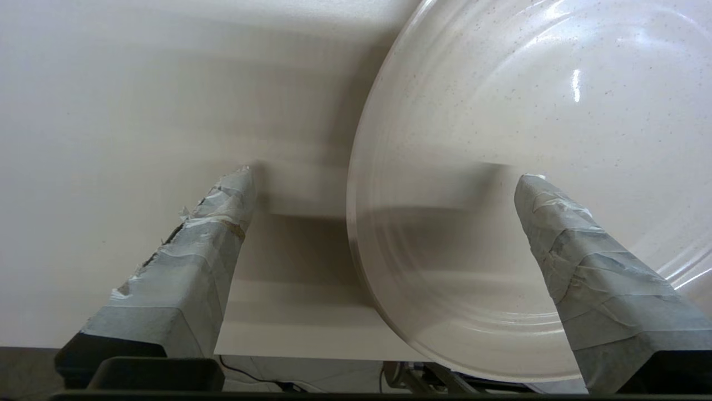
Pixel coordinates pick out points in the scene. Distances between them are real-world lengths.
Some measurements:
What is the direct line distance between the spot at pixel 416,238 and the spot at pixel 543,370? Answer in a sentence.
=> The estimated distance from the spot at pixel 543,370 to the spot at pixel 416,238 is 9.4 cm.
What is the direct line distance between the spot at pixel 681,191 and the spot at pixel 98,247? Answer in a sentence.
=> The estimated distance from the spot at pixel 98,247 to the spot at pixel 681,191 is 26.5 cm.
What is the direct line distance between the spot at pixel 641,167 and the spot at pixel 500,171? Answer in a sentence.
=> The estimated distance from the spot at pixel 500,171 to the spot at pixel 641,167 is 6.7 cm.
